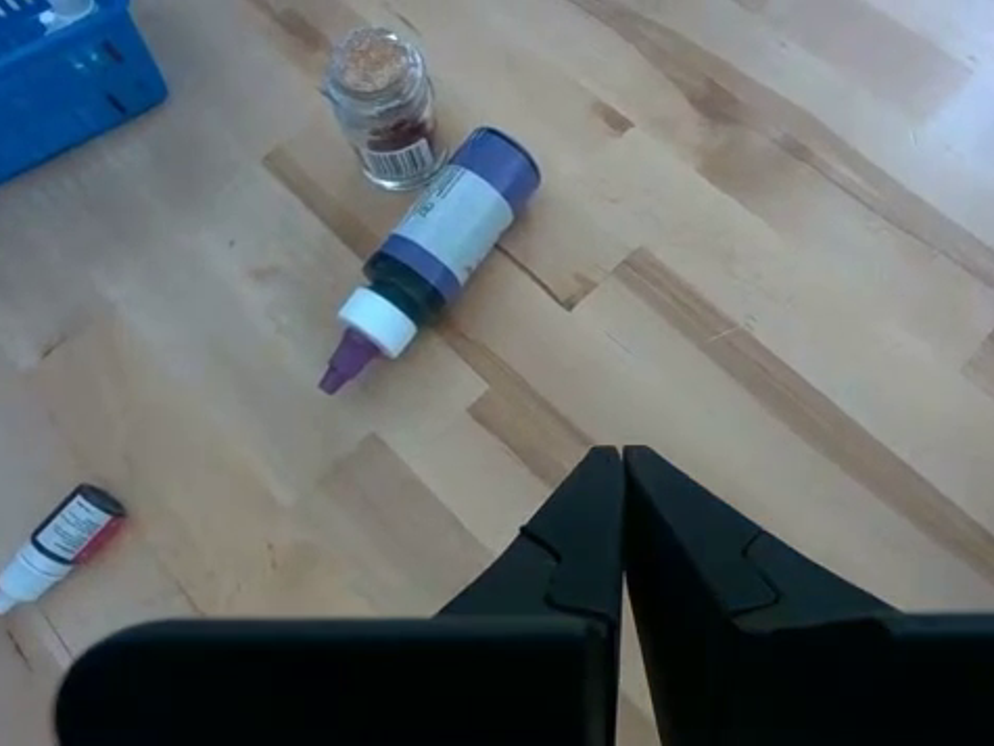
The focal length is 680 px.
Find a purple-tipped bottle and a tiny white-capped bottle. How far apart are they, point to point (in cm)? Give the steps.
Purple-tipped bottle: at (454, 224), depth ≈ 25.7 cm
Tiny white-capped bottle: at (82, 523), depth ≈ 23.8 cm
Offset across the image ≈ 17.0 cm
Depth offset = 25.7 − 23.8 = 1.9 cm
Distance = √(offset across the image² + depth offset²) = √(17.0² + 1.9²) = 17.1 cm
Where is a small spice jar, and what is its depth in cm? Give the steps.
Position in the image: (379, 88)
Edge pixels: (342, 129), (431, 87)
Apparent span = √((431 − 342)² + (129 − 87)²) = 98 px
True span ≈ 3.9 cm
Depth = focal length × true span / apparent span = 680 × 3.9 / 98 = 27.1 cm
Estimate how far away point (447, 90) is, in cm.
31.8
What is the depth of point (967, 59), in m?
0.314
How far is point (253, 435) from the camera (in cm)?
26.5
